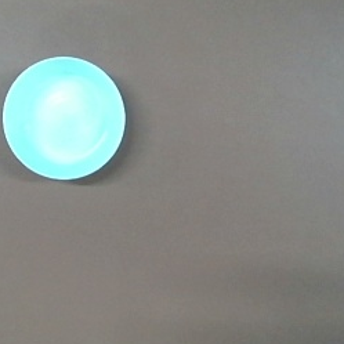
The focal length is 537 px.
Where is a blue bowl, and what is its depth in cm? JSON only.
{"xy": [64, 119], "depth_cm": 55.8}
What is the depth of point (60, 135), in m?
0.56
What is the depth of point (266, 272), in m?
0.58
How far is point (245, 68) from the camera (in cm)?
56.1
